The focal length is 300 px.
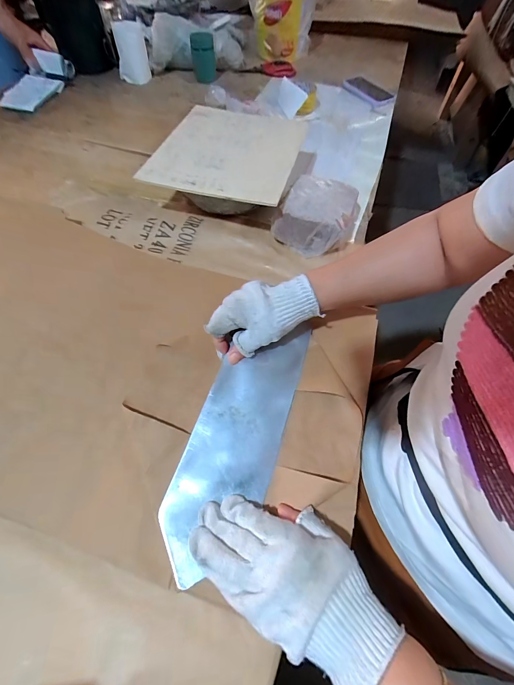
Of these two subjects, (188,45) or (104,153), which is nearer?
(104,153)

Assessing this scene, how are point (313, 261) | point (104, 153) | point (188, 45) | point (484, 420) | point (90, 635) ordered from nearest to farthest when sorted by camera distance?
1. point (484, 420)
2. point (90, 635)
3. point (313, 261)
4. point (104, 153)
5. point (188, 45)

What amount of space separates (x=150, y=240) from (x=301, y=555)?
0.510 m

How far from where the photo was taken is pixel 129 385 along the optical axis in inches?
14.67

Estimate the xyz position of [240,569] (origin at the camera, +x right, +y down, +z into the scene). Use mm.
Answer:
(-14, 192, 255)

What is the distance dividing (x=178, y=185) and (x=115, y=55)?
0.930 m

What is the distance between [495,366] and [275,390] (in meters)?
0.221

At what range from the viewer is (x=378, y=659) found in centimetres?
21.2

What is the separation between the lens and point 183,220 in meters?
0.553

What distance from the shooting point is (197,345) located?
1.324ft

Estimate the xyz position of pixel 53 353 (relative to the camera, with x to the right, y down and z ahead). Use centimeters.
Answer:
(-25.6, 1.4, 38.0)

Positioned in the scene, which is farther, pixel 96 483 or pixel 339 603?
pixel 96 483

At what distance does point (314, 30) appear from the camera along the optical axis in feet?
3.170

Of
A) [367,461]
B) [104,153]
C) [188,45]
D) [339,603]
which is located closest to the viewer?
[339,603]

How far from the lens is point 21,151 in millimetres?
701

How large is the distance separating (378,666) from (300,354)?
0.927ft

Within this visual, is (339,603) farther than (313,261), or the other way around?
(313,261)

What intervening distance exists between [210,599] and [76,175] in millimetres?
789

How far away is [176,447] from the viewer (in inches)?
13.02

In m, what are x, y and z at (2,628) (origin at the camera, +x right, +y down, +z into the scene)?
(-0.220, 0.247, 0.261)

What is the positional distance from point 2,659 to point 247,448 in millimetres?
262

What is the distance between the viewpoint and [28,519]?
298 mm

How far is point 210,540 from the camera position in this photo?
0.911 feet
